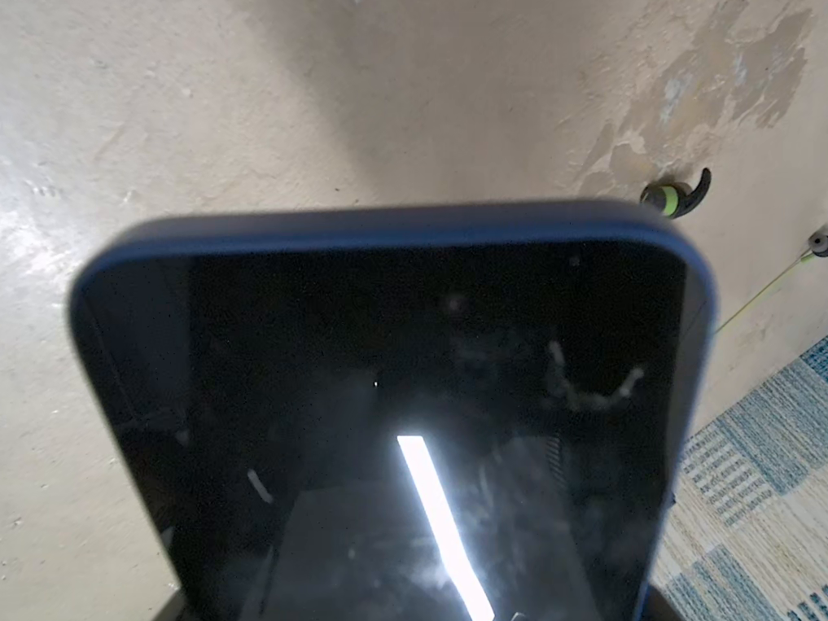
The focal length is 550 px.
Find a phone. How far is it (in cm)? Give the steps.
Position in the image: (427, 474)
Edges: (151, 516), (668, 498)
Span in the image = √((668 - 151)² + (516 - 498)²) = 517 px
Physical span ≈ 7.0 cm
Distance = focal length × physical span / span in the image = 550 × 7.0 / 517 = 7.4 cm
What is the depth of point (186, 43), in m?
0.121
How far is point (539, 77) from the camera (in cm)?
17.5
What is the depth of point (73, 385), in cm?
16.7
